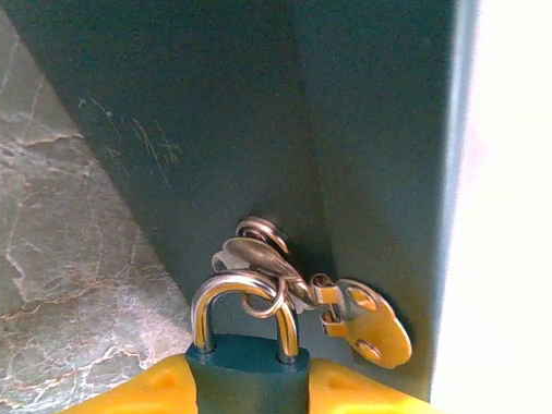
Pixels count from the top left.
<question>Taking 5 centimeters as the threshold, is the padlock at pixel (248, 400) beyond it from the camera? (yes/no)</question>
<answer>Yes</answer>
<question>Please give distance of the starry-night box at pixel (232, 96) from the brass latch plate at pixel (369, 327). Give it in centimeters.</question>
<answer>4.4 centimeters</answer>
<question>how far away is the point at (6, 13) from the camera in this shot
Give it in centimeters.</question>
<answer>7.0 centimeters</answer>
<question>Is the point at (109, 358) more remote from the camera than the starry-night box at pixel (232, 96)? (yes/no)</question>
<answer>Yes</answer>
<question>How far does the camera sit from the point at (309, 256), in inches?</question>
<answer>2.8 inches</answer>
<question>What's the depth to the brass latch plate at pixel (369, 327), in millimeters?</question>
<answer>73 millimeters</answer>
